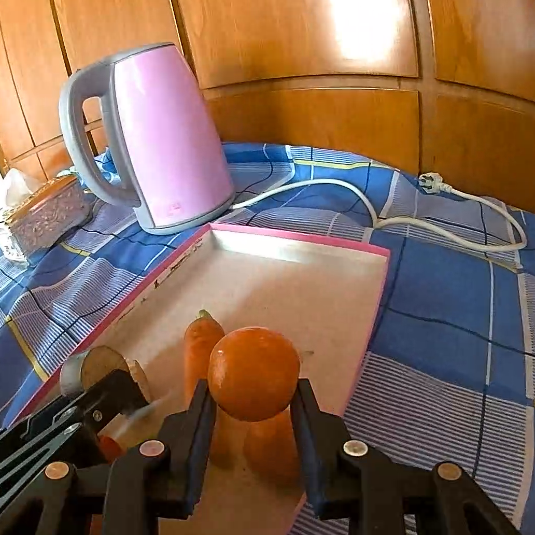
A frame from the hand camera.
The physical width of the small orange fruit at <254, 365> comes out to three centimetres.
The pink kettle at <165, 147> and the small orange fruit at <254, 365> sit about thirty-one centimetres from each other.
